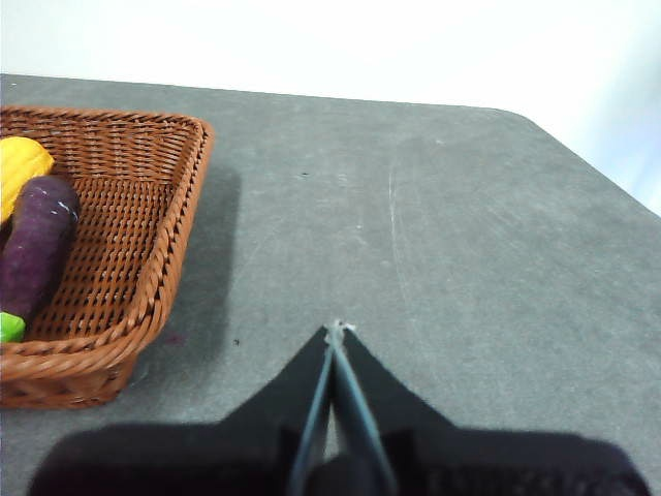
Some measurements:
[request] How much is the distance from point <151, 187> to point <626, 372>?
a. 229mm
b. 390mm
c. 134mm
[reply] b. 390mm
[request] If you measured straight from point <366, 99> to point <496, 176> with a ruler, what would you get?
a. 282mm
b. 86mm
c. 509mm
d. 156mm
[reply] a. 282mm
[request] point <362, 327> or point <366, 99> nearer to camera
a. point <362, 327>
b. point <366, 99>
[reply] a. point <362, 327>
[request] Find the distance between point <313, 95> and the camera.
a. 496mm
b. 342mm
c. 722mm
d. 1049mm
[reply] c. 722mm
